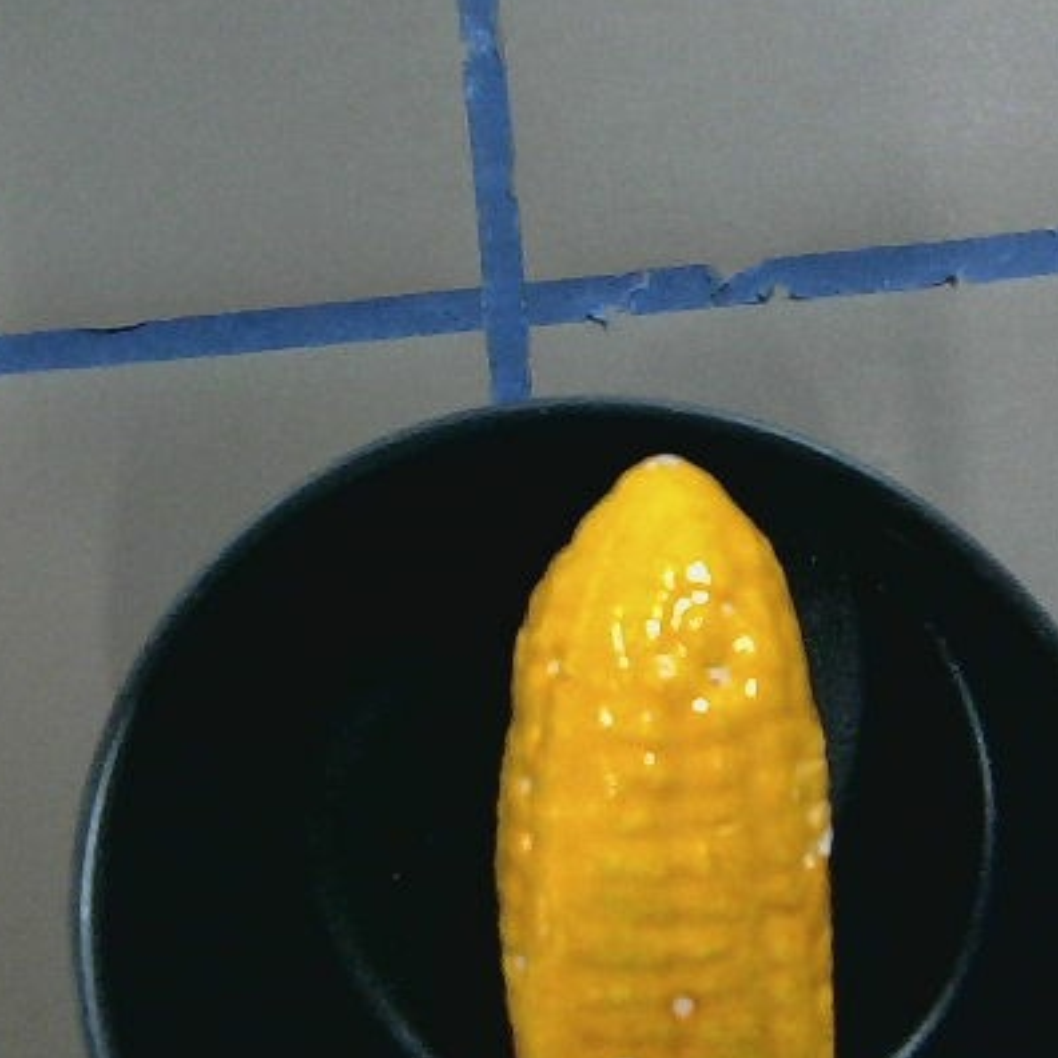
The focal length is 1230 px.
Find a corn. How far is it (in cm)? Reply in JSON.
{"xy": [663, 832], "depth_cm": 17.0}
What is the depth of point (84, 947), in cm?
20.7
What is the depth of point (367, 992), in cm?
28.2
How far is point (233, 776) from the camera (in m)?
0.258
